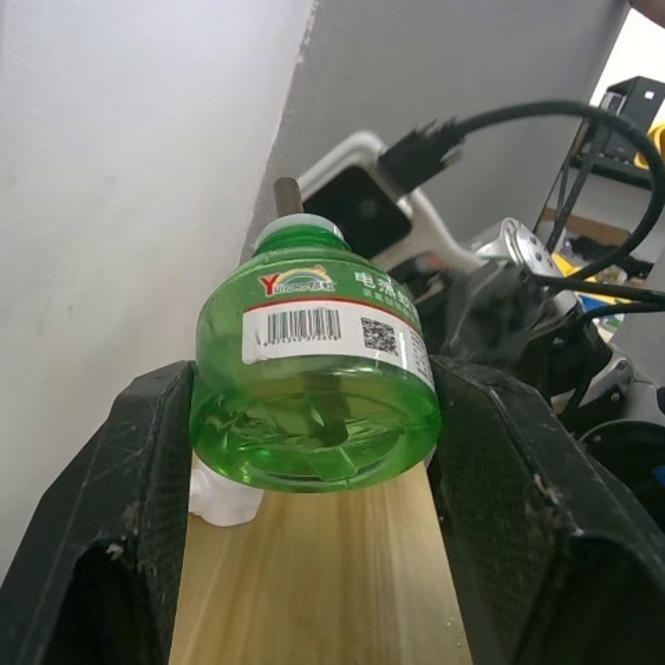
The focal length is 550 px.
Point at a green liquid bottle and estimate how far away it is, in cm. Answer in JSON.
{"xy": [313, 398], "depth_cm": 8.8}
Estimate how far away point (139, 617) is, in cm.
6.4
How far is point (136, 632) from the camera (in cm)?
6.5
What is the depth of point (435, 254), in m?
0.226
